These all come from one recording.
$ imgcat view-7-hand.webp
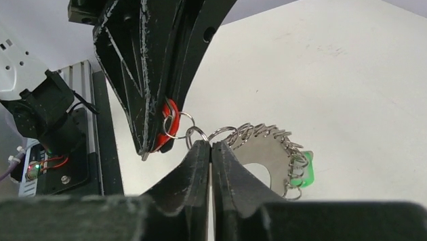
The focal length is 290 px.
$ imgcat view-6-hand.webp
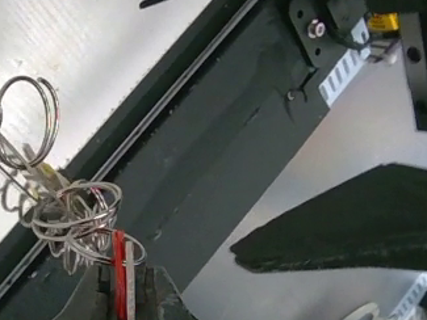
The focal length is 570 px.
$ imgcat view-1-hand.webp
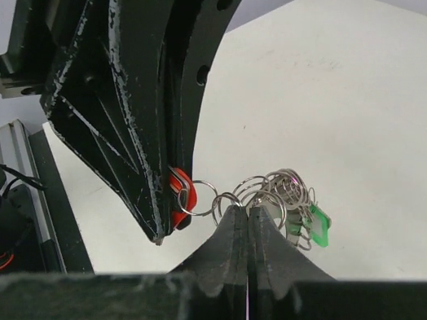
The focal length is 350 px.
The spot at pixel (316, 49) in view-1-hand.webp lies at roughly 64 centimeters from the camera.
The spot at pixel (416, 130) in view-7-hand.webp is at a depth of 43 centimeters.
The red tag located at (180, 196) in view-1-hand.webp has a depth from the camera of 17 centimeters.
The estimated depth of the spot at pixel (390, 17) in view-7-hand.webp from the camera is 66 centimeters.
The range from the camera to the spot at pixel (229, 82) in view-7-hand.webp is 58 centimeters.
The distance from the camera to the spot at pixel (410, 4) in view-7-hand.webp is 66 centimeters.
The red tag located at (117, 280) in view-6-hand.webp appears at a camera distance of 12 centimeters.
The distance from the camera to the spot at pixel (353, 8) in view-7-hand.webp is 72 centimeters.
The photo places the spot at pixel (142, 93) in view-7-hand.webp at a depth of 18 centimeters.
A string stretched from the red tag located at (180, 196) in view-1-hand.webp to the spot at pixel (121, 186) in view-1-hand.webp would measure 3 centimeters.
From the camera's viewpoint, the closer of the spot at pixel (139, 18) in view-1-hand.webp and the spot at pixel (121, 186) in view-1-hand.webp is the spot at pixel (139, 18) in view-1-hand.webp.
